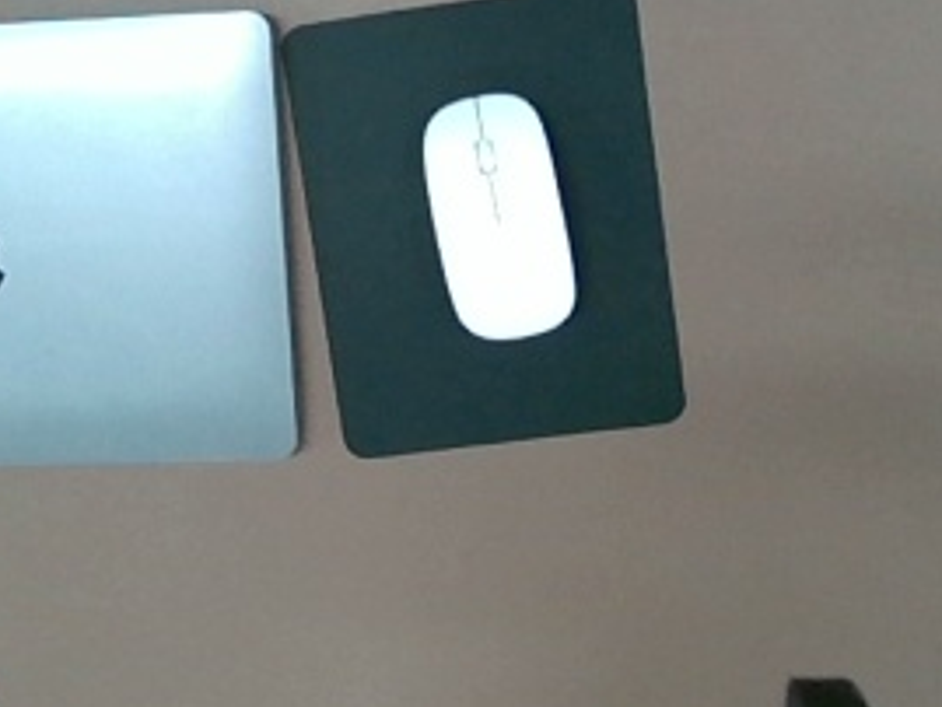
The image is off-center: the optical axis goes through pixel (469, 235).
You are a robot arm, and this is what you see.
Input: Identify the white mouse and give its position relative to the camera as x, y, z in centimetres, using the axes x right, y down, z forward.
Output: (0.7, -3.8, 61.5)
